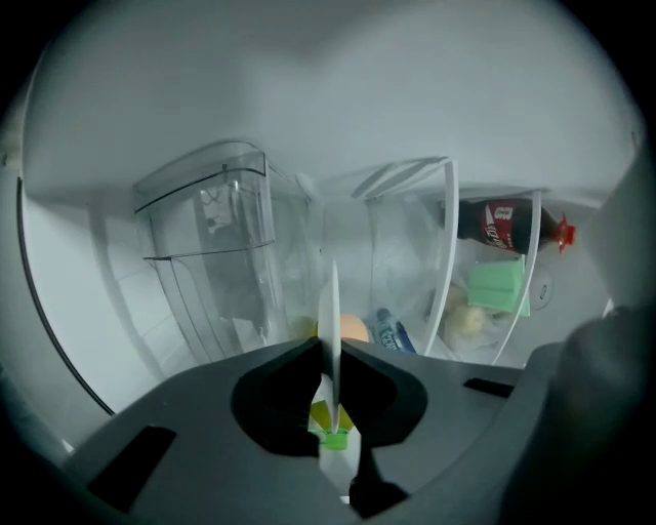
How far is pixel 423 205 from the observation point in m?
0.369

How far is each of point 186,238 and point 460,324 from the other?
53.3 centimetres

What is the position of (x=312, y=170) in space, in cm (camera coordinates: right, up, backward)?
(-1.6, 10.5, -16.0)

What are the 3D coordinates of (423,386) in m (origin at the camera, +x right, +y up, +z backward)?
(0.037, -0.046, -0.043)

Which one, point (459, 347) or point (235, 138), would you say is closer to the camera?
point (235, 138)

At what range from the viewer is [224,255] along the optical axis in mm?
99

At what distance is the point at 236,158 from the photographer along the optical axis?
79 mm

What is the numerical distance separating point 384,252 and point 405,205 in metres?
0.140

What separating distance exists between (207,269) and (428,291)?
0.558 meters

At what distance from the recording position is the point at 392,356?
69 mm

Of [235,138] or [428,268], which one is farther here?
[428,268]

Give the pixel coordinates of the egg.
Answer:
[355, 328]

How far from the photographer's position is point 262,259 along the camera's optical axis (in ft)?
0.372

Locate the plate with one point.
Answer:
(330, 308)

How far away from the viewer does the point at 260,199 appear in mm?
105

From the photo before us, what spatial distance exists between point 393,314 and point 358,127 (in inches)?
20.09

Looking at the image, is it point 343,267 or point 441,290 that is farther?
point 343,267

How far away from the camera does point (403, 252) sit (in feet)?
1.358

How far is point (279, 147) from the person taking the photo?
95mm
